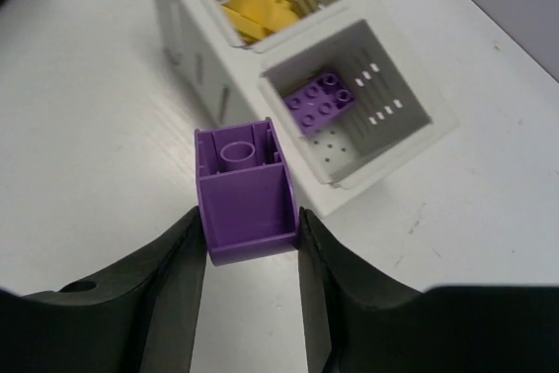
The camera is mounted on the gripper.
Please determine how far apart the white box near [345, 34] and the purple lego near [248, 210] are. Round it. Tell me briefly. Looks like 0.15 m.
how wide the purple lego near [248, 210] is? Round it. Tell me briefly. Just about 0.03 m.
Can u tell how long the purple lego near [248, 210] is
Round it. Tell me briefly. Around 0.05 m, longest side.
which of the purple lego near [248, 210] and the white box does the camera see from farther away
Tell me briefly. I'd go with the white box.
